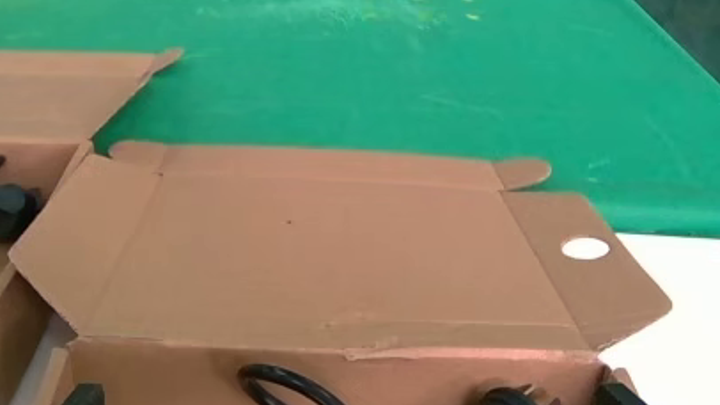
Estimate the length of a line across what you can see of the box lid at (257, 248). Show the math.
True span ~ 31.1 cm
Endpoints: (24, 238), (637, 266)
Span in the image = sqrt((637 - 24)**2 + (266 - 238)**2) = 614 px
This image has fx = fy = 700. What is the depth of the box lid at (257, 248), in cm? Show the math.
Depth = focal length * true span / span in the image = 700 * 31.1 / 614 = 35.5 cm
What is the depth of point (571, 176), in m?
0.487
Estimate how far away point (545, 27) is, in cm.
72.7
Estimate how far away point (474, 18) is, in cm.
75.1
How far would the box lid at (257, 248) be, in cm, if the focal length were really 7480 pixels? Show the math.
Depth = focal length * true span / span in the image = 7480 * 31.1 / 614 = 378.9 cm
